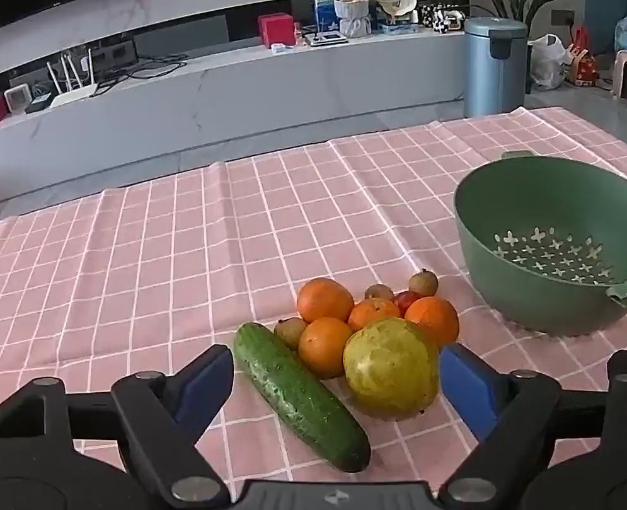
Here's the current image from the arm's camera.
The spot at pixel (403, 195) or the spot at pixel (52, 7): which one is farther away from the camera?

spot at pixel (52, 7)

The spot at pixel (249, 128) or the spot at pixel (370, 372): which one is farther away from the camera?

spot at pixel (249, 128)

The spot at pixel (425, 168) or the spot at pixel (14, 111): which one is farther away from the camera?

spot at pixel (14, 111)

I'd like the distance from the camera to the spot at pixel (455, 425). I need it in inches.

11.8

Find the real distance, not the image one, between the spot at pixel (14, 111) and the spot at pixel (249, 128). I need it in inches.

42.2

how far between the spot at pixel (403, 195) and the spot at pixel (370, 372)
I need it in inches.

11.9

